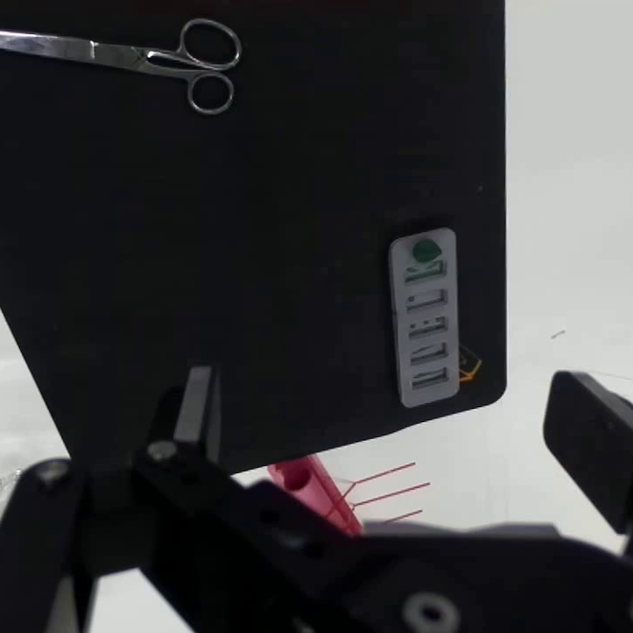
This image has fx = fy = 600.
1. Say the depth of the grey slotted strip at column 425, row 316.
46.8 cm.
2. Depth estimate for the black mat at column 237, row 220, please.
41.9 cm.
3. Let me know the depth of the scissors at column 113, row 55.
36.2 cm.
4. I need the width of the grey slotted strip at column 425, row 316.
5.3 cm.
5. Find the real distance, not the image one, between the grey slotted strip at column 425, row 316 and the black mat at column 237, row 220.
16.6 cm.
